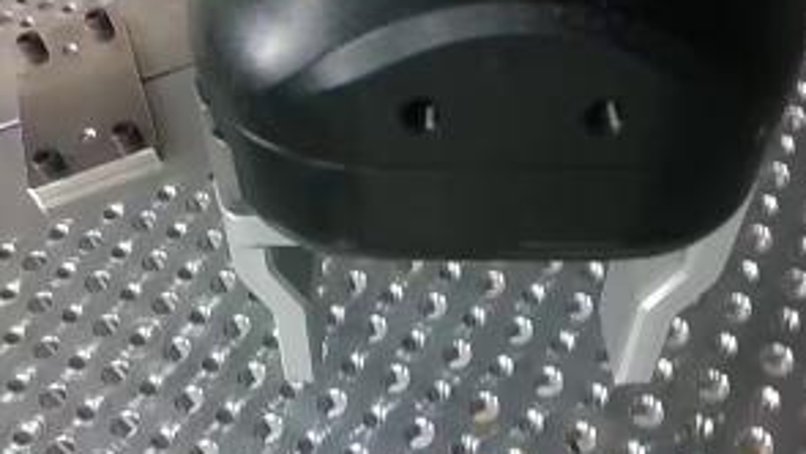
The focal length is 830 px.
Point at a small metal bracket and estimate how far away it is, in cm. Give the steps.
Pixel: (86, 121)
Endpoints: (22, 124), (143, 90)
Size in the image = √((143 - 22)² + (124 - 90)²) = 126 px
True size ≈ 4.9 cm
Distance from the camera = focal length × true size / size in the image = 830 × 4.9 / 126 = 32.3 cm
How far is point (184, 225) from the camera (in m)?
0.295
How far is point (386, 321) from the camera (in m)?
0.259
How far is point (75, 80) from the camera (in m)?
0.341
